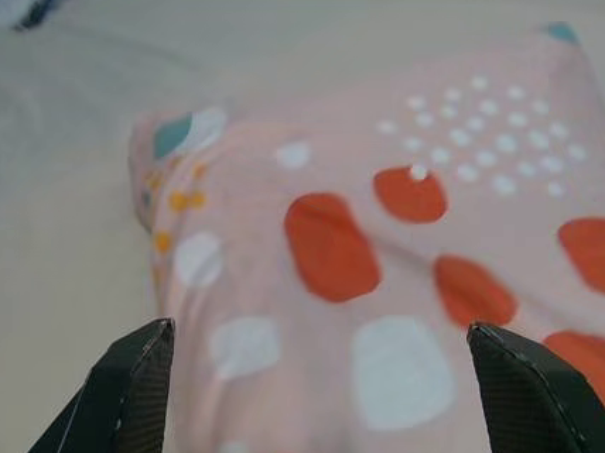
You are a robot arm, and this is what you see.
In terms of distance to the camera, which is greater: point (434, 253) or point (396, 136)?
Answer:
point (396, 136)
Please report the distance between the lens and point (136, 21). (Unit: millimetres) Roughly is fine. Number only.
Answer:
794
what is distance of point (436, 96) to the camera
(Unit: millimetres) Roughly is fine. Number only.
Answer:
399
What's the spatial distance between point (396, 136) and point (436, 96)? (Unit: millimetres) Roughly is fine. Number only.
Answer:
51
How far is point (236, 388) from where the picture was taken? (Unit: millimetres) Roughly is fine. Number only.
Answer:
290
